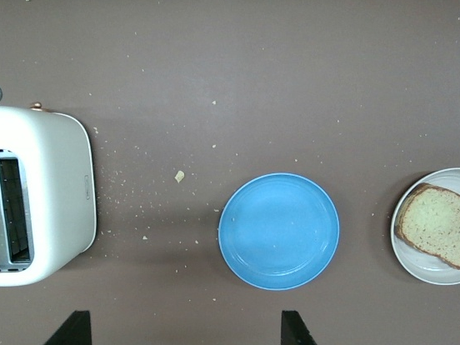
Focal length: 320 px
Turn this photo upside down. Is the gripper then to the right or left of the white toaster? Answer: Left.
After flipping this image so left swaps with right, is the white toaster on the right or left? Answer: Right.
